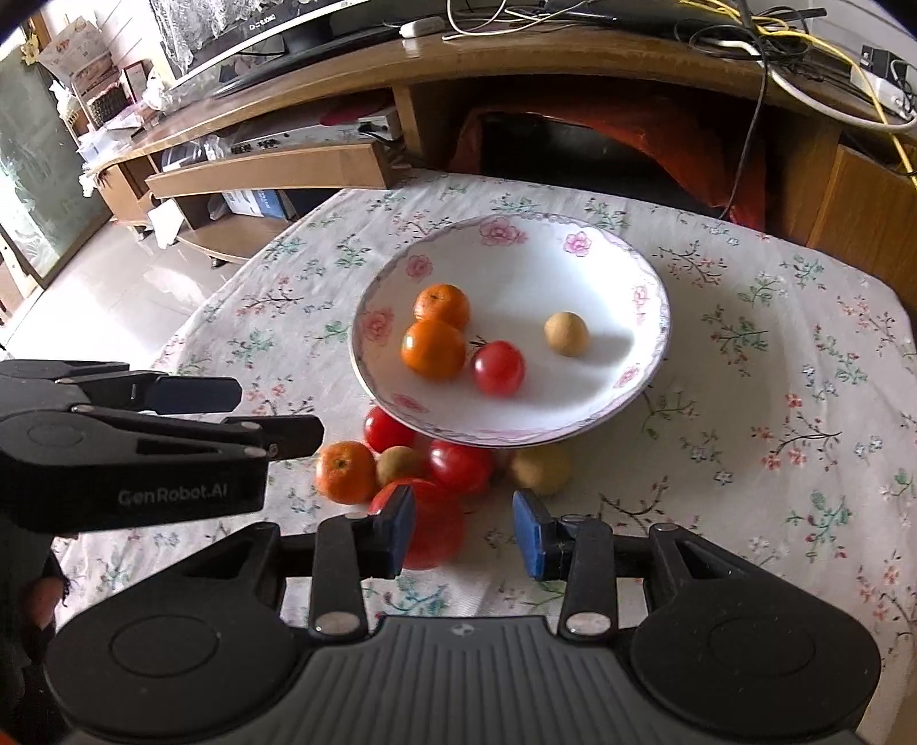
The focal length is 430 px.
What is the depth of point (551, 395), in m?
0.216
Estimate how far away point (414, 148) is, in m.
0.393
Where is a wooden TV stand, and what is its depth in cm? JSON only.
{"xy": [516, 62], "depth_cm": 26.0}
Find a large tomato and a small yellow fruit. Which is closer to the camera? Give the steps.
Large tomato: at (435, 526), depth ≈ 15.5 cm
Small yellow fruit: at (565, 332), depth ≈ 21.7 cm
Compare the depths: 15.5 < 21.7
Closer to the camera: large tomato
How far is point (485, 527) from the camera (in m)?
0.193
